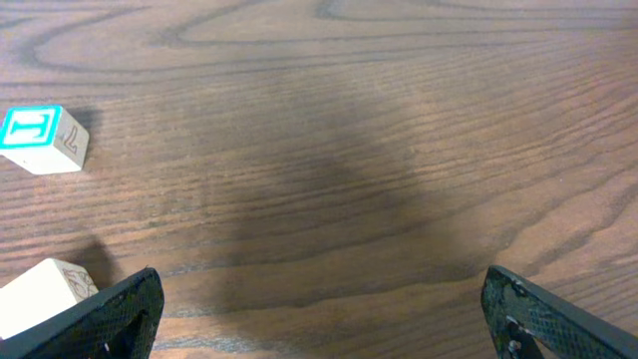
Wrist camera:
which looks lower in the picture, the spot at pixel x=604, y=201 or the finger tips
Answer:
the finger tips
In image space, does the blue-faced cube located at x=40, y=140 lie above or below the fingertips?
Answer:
above
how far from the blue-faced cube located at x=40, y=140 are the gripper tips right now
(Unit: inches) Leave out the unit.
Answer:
7.4
